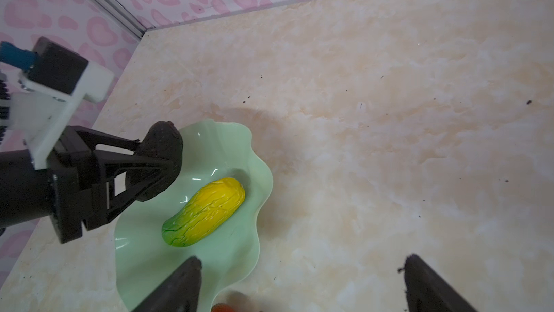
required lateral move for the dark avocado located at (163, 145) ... left
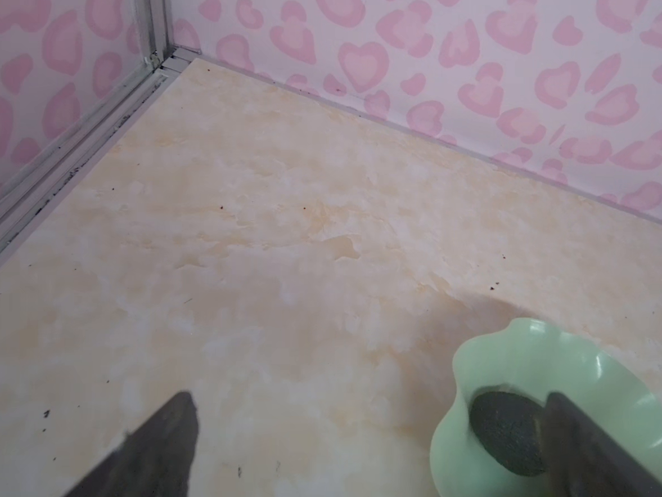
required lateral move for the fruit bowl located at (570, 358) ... right
